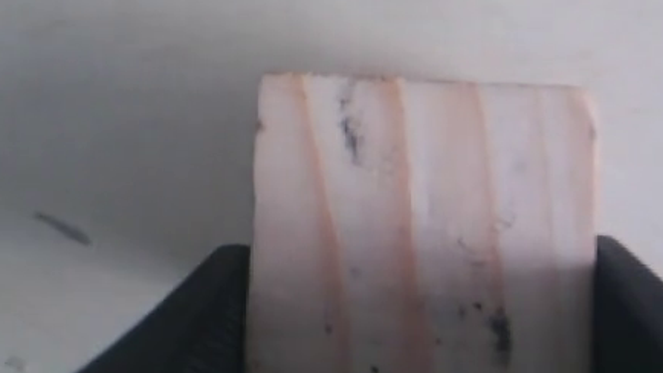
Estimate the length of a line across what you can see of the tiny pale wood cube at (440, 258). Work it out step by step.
Physical size ≈ 4.6 cm
Edge pixels: (253, 250), (592, 266)
Apparent size = √((592 − 253)² + (266 − 250)²) = 339 px
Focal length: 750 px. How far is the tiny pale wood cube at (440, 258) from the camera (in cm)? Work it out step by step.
Distance from the camera = focal length × physical size / apparent size = 750 × 4.6 / 339 = 10.2 cm
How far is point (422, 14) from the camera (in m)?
0.169
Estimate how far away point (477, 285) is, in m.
0.101
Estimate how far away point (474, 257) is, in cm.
10.1
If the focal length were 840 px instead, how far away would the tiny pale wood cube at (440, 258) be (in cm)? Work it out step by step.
Distance from the camera = focal length × physical size / apparent size = 840 × 4.6 / 339 = 11.4 cm
